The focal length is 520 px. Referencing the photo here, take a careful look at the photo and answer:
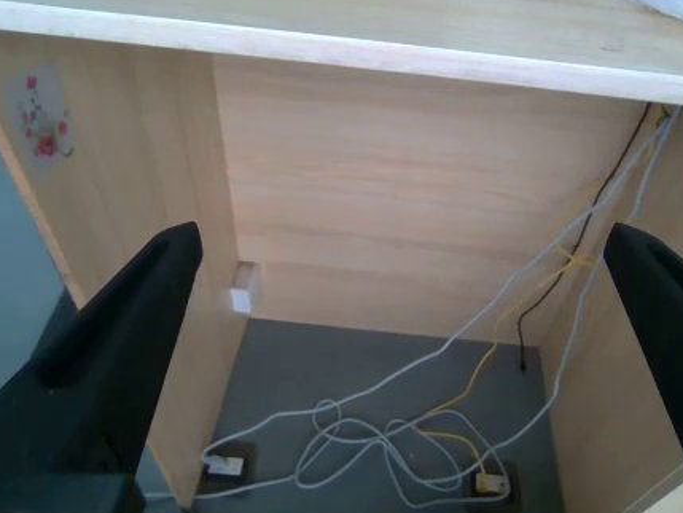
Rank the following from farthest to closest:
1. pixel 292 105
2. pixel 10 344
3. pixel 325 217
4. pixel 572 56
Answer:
1. pixel 10 344
2. pixel 325 217
3. pixel 292 105
4. pixel 572 56

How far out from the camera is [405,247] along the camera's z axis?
1141mm

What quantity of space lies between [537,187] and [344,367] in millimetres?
604

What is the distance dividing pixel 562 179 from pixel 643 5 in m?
0.596

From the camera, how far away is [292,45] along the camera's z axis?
32.8cm

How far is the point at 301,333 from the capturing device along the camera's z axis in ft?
4.351

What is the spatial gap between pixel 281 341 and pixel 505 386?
1.798ft

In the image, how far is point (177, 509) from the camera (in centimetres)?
102.8

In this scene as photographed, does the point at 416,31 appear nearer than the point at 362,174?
Yes

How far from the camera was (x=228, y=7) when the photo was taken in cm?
34.6

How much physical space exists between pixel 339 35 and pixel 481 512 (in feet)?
3.410

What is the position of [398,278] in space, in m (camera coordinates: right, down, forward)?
(0.132, 0.050, 1.210)

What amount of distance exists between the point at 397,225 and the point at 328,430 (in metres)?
0.475

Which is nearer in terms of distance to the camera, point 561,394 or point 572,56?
point 572,56

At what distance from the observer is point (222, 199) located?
3.411 ft

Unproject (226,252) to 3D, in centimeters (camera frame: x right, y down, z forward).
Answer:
(-23.3, -0.8, 110.7)

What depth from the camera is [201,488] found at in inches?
43.06

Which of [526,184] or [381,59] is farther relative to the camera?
[526,184]

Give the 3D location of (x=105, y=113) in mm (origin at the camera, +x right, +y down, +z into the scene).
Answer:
(-249, -151, 578)

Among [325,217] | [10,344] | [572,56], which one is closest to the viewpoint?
[572,56]

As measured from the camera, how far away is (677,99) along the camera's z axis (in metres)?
0.320

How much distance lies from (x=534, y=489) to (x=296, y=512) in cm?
49.9

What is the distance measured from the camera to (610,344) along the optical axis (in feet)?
3.151
